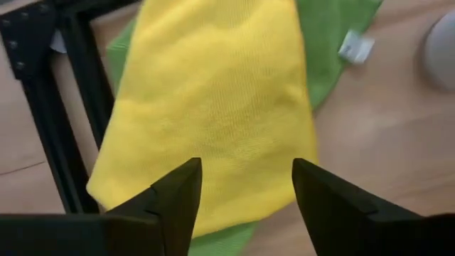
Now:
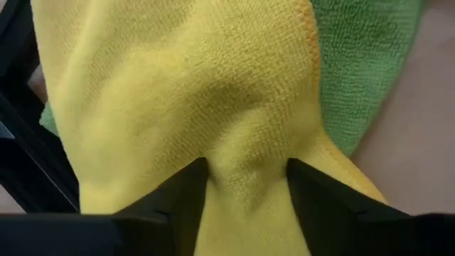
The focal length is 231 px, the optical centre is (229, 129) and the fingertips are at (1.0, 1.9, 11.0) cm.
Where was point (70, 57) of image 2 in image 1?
[164, 16]
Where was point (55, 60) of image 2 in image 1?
[151, 14]
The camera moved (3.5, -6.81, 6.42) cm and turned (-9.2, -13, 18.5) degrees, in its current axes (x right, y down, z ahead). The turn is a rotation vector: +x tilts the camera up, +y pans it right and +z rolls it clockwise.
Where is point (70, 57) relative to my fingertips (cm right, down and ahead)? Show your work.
Same point in image 1: (164, 16)
Lens distortion: small
Without the rotation = (164, 16) rotated by (9.2, 13, -18.5) degrees = (175, -6)
Parallax in x = 175 - 70 = 105 px
Pixels from centre = 175 - 229 = -54 px
Depth = (focal length * move right - pixels from centre * move ahead) / parallax = (231 * 3.5 - (-54) * 6.42) / 105 = (808.5 - (-346.68)) / 105 = 1155.18 / 105 = 11.0 cm
Right of the camera = (x - centre x) * depth / focal length = (70 - 229) * 11.0 / 231 = -7.6 cm
Down from the camera = (y - centre y) * depth / focal length = (57 - 129) * 11.0 / 231 = -3.4 cm
Offset = (right, down, depth) - fingertips = (-7.6, -3.4, 11.0) - (1.0, 1.9, 11.0) = (-8.6, -5.3, 0.0) cm
Is that point where the fingertips would close? no
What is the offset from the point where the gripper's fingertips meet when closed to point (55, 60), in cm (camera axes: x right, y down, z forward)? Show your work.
Same point in image 1: (151, 14)
Lens distortion: small
Without the rotation = (151, 14) rotated by (9.2, 13, -18.5) degrees = (163, -2)
Parallax in x = 163 - 55 = 108 px
Pixels from centre = 163 - 229 = -66 px
Depth = (focal length * move right - pixels from centre * move ahead) / parallax = (231 * 3.5 - (-66) * 6.42) / 108 = (808.5 - (-423.72)) / 108 = 1232.22 / 108 = 11.4 cm
Right of the camera = (x - centre x) * depth / focal length = (55 - 229) * 11.4 / 231 = -8.6 cm
Down from the camera = (y - centre y) * depth / focal length = (60 - 129) * 11.4 / 231 = -3.4 cm
Offset = (right, down, depth) - fingertips = (-8.6, -3.4, 11.4) - (1.0, 1.9, 11.0) = (-9.6, -5.3, 0.4) cm
Is that point where the fingertips would close? no
